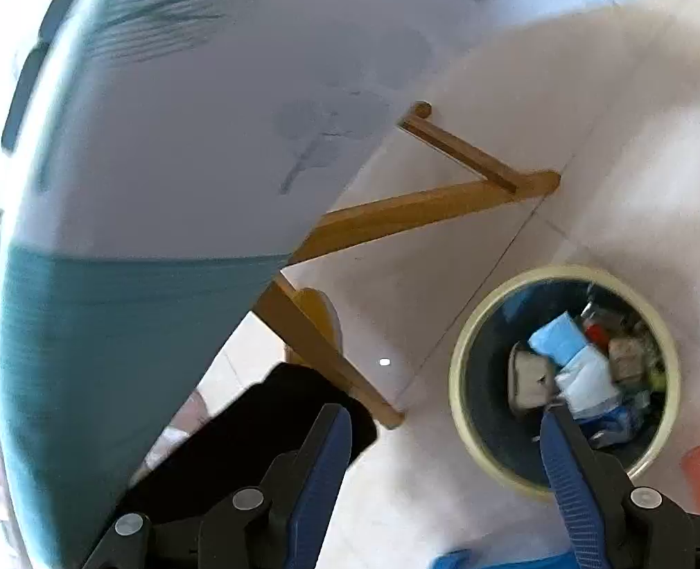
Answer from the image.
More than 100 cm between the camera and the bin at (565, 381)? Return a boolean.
false
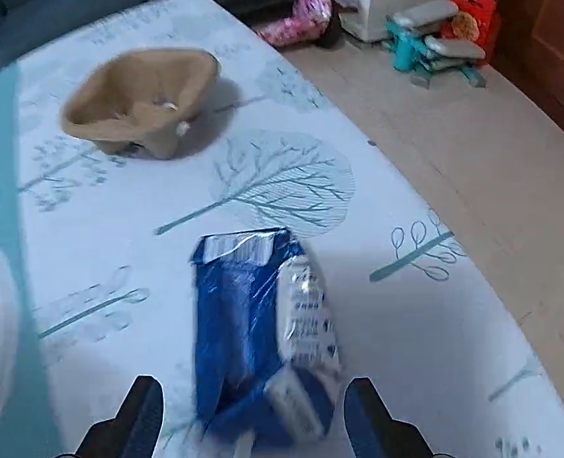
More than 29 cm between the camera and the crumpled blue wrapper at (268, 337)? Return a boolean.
false
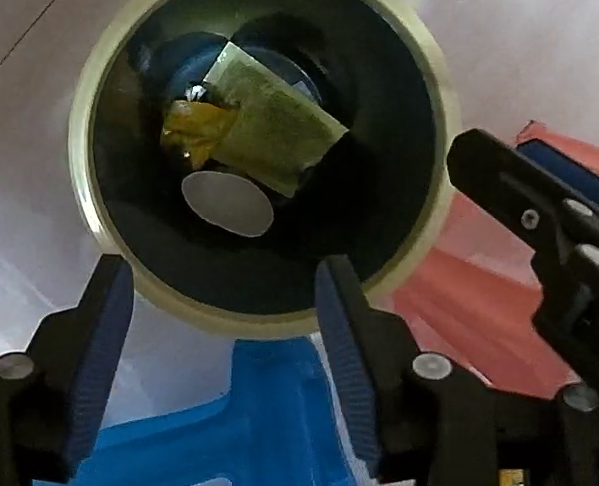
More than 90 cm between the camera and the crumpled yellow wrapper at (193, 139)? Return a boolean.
false
